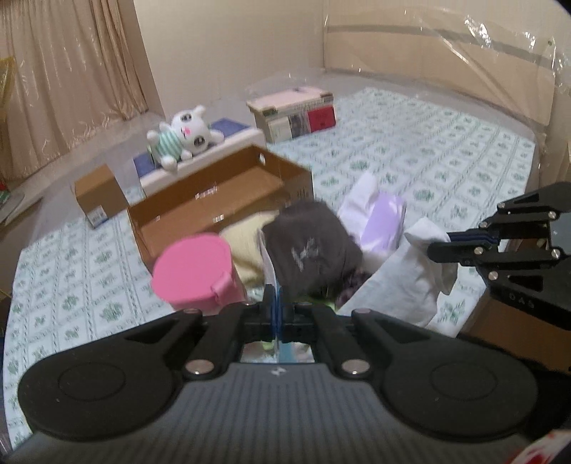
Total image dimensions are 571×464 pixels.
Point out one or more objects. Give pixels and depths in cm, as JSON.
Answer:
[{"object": "plush bunny", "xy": [182, 139], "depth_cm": 60.6}, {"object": "small carton", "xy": [98, 195], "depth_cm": 56.0}, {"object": "dark grey beanie", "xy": [311, 246], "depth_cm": 31.0}, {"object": "pink lidded cup", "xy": [195, 273], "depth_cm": 24.8}, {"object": "open brown cardboard box", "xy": [218, 207], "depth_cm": 55.1}, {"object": "yellow towel", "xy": [246, 243], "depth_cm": 37.3}]

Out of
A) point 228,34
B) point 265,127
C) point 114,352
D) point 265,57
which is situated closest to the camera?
point 114,352

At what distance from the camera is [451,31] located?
2.820 ft

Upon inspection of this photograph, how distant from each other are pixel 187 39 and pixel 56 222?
3.773 ft

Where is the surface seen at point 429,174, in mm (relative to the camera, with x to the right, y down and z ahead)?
(342, -117, 523)

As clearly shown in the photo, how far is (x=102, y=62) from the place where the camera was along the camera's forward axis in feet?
4.514

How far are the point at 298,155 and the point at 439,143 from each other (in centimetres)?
41.4

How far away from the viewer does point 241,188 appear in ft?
1.949

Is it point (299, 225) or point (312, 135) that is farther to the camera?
point (312, 135)

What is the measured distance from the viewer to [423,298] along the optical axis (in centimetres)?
21.4

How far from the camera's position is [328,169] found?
1.950 feet

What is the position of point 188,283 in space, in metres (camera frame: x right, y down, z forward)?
(-0.085, 0.054, 0.239)

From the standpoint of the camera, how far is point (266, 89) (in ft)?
4.382

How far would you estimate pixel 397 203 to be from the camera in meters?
0.373

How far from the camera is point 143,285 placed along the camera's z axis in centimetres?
41.4

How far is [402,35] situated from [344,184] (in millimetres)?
1300

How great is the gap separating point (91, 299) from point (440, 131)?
1.028 metres

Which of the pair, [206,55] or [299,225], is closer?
[299,225]
